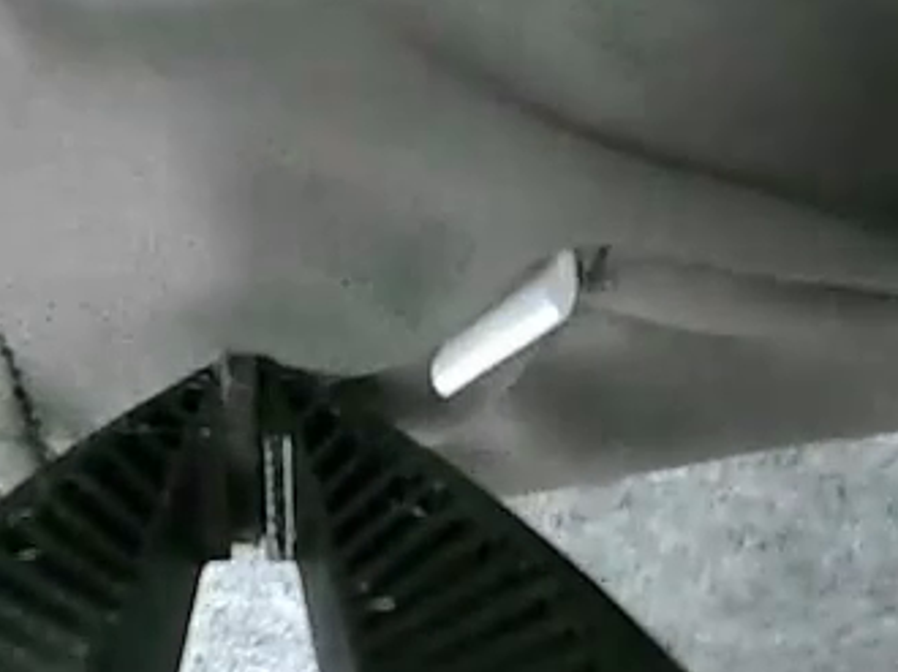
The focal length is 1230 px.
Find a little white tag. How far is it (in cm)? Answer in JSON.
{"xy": [504, 330], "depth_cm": 14.3}
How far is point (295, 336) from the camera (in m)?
0.145
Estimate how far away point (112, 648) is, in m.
0.091
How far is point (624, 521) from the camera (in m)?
0.169
